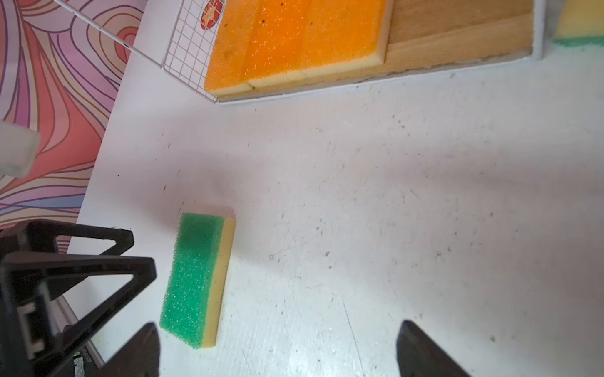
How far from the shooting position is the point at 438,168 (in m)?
0.191

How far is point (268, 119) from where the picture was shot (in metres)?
0.292

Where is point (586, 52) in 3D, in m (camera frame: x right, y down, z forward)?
(0.150, -0.068, 0.164)

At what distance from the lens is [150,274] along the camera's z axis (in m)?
0.184

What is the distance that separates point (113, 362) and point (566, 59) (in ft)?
0.800

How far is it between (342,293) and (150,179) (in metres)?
0.339

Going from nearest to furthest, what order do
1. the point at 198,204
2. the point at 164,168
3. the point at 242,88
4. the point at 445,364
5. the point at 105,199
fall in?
the point at 445,364, the point at 242,88, the point at 198,204, the point at 164,168, the point at 105,199

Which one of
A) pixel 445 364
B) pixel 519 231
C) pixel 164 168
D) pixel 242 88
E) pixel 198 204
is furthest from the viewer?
pixel 164 168

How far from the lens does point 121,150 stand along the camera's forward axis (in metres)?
0.496

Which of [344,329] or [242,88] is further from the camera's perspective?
[242,88]

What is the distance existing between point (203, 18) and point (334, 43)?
11.90 inches

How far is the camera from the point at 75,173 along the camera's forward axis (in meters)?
0.592

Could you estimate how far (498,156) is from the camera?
17.5 centimetres

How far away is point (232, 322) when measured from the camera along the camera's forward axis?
25.9 centimetres

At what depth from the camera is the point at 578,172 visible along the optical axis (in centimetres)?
15.6

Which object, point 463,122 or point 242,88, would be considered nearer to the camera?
point 463,122

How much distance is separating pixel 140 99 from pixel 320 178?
442 mm

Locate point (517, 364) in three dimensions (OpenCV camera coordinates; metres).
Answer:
(0.104, 0.080, 0.153)

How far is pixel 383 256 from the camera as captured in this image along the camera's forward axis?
0.198 meters

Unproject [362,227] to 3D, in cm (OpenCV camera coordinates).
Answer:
(4.2, 2.7, 21.0)

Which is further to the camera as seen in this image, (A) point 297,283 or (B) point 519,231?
(A) point 297,283

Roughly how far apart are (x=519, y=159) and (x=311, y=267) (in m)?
0.147

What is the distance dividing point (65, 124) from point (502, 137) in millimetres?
761
